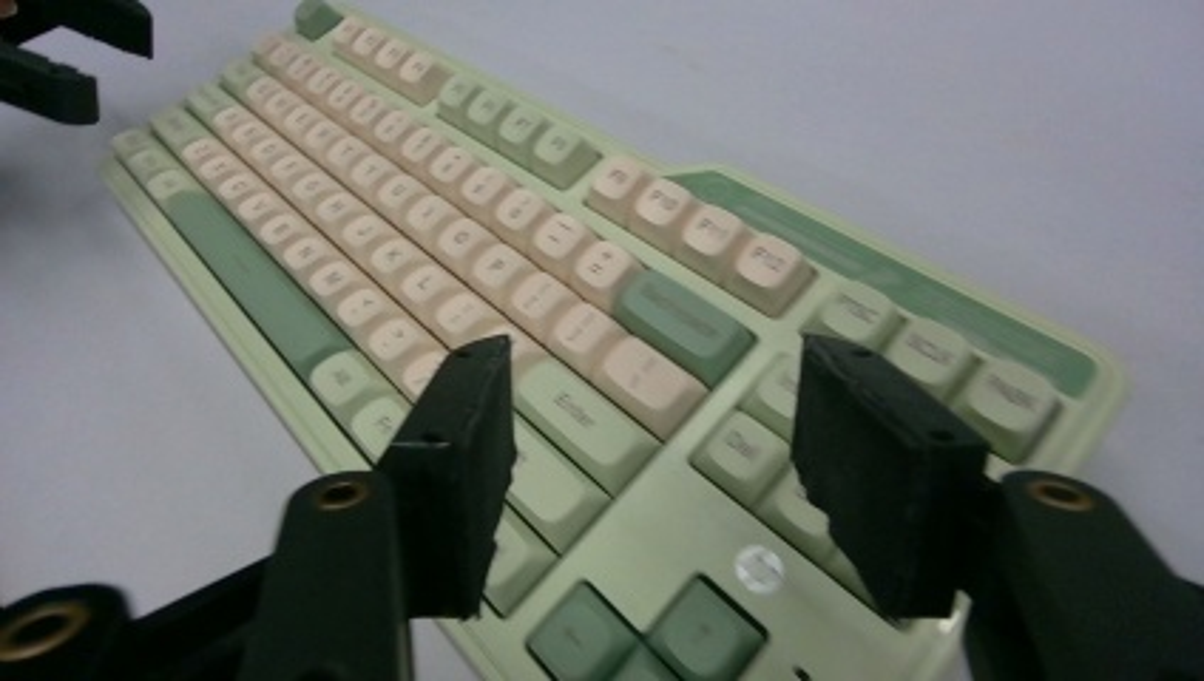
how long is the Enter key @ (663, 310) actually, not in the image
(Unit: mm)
Approximately 36 millimeters.
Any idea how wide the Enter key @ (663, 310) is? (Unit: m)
My estimate is 0.02 meters.
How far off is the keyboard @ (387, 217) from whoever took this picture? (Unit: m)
Roughly 0.22 meters.
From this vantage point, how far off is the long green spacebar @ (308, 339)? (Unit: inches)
I'd say 8 inches.
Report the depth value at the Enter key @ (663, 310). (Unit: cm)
The camera is 17 centimeters from the Enter key @ (663, 310).
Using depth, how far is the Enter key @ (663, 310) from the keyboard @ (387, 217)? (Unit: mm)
Straight line: 113 millimeters.
